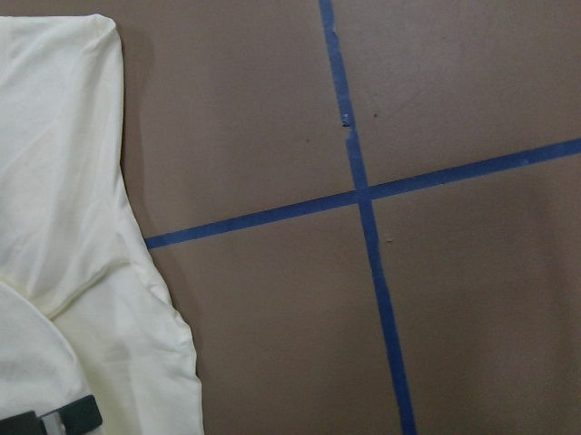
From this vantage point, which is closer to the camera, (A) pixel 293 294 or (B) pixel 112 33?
(A) pixel 293 294

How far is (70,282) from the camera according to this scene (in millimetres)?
364

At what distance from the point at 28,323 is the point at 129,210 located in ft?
0.456

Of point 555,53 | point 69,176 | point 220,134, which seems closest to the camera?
point 555,53

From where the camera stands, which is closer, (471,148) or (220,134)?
(471,148)

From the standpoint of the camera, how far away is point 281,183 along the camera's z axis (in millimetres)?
331

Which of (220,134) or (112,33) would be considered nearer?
(220,134)

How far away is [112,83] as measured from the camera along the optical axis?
373 millimetres

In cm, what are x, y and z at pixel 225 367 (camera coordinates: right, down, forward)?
(-5.2, 11.9, 32.8)

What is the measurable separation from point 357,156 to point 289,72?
3.52 inches

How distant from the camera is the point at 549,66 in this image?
0.289m

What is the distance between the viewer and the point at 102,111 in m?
0.372

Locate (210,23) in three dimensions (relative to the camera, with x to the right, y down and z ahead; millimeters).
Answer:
(-70, -167, 362)

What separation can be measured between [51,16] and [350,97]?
0.310 m

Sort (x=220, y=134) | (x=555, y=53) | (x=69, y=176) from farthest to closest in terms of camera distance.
(x=69, y=176) → (x=220, y=134) → (x=555, y=53)

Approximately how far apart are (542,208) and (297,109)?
0.190 metres

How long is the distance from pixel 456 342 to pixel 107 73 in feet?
1.188

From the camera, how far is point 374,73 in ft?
1.050

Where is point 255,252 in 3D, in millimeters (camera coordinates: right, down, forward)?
(-28, 29, 331)

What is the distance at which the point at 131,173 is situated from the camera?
367 millimetres

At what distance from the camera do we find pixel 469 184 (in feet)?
0.969

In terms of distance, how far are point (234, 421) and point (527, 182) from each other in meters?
0.276

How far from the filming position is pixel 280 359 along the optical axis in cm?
31.8
